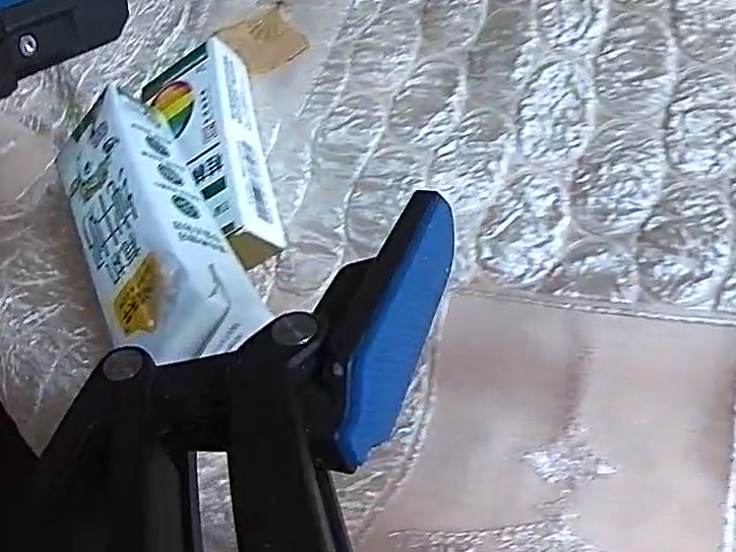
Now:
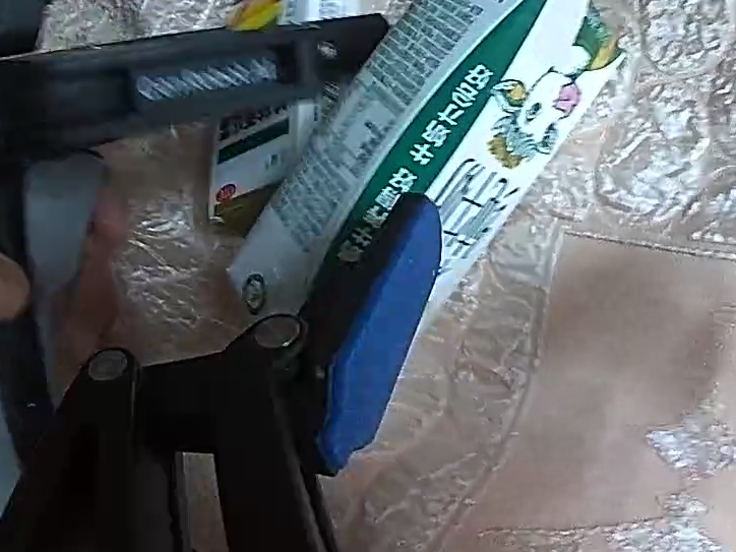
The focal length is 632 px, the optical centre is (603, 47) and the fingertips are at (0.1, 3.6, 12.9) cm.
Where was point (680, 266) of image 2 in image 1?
[545, 317]
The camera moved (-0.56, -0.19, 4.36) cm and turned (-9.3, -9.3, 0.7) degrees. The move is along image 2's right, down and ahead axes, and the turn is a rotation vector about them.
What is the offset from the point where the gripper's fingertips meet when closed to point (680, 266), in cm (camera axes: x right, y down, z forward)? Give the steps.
Same point in image 1: (545, 317)
Lens distortion: too large to triangulate
Depth by eye ≈ 15.5 cm
Right of the camera ≈ 2.0 cm
Down from the camera ≈ 5.7 cm
Offset = (right, down, depth) - fingertips = (2.0, 5.7, 15.5) - (0.1, 3.6, 12.9) = (1.9, 2.1, 2.6) cm
Between the fingers? no
